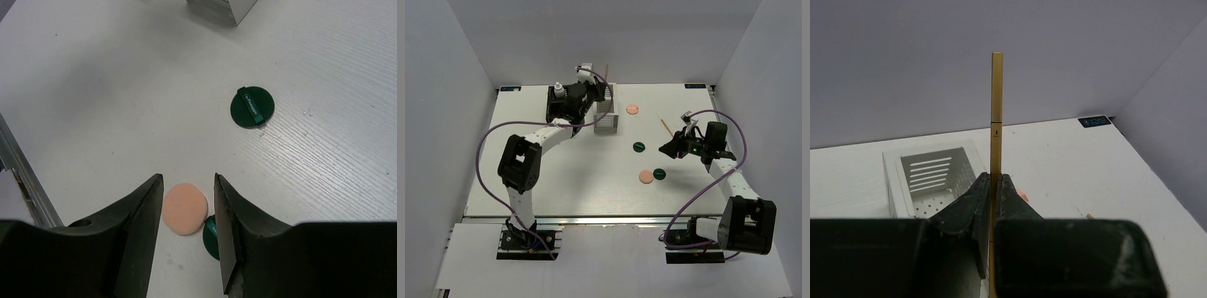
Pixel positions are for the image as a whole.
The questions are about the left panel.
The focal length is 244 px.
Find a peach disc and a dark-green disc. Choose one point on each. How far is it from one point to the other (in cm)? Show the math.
Peach disc: pixel (184, 208), depth: about 28.9 cm
Dark-green disc: pixel (211, 235), depth: about 27.0 cm
Gap across the image: about 4.0 cm
Depth gap = 28.9 - 27.0 = 1.9 cm
Distance = sqrt(gap across the image^2 + depth gap^2) = sqrt(4.0^2 + 1.9^2) = 4.4 cm
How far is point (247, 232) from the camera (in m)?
0.065
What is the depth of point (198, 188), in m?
0.297
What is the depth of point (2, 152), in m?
0.482
